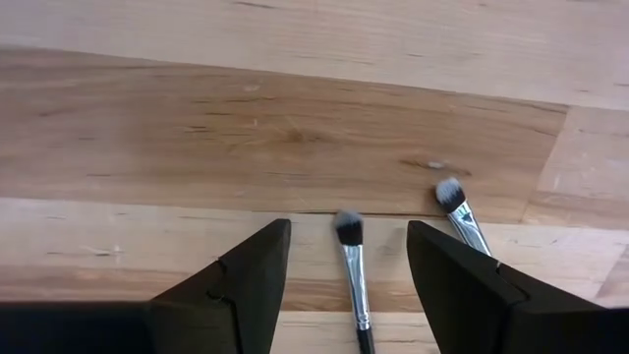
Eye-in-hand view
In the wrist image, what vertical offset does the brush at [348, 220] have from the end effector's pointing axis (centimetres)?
1.0 up
